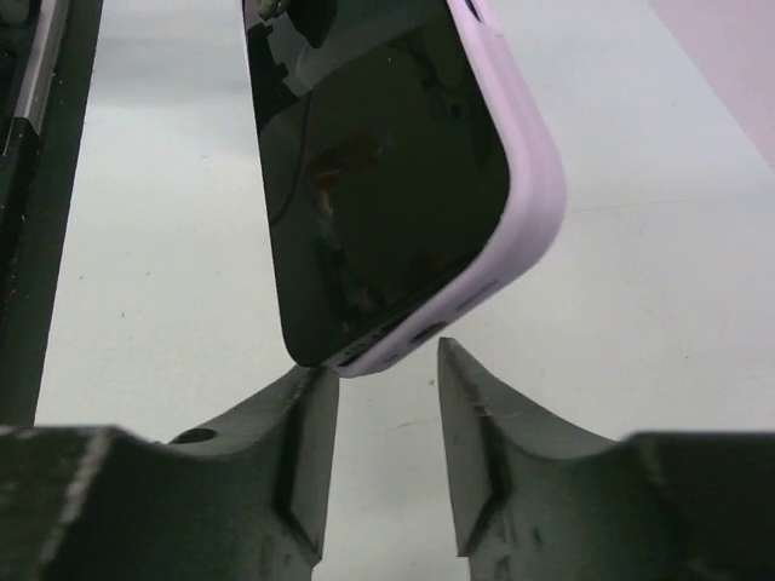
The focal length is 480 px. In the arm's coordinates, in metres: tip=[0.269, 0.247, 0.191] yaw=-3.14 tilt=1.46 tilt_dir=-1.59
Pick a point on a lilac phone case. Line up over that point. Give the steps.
Lilac phone case: pixel (528, 180)
Going straight down, the gripper lands at: (335, 466)
Error right in the picture ≈ 0.006 m
Error up in the picture ≈ -0.011 m, ignoring height (the point only appears above the landing spot because of the viewpoint)
Picture right, in the arm's axes = (cos(yaw), sin(yaw)) = (cos(-3.14), sin(-3.14)) = (-1.000, -0.002)
Picture up, in the arm's axes = (-sin(yaw), cos(yaw)) = (0.002, -1.000)
Move = error right * picture right + error up * picture up = 0.006 * (-1.000, -0.002) + (-0.011) * (0.002, -1.000) = (-0.006, 0.011) m
Target = tip + move = (0.269, 0.247) + (-0.006, 0.011) = (0.263, 0.258) m
Length of the move = sqrt((-0.006)^2 + 0.011^2) = 0.013 m
Lined up to begin with (within 0.02 m)? 0.013 < 0.02, so yes
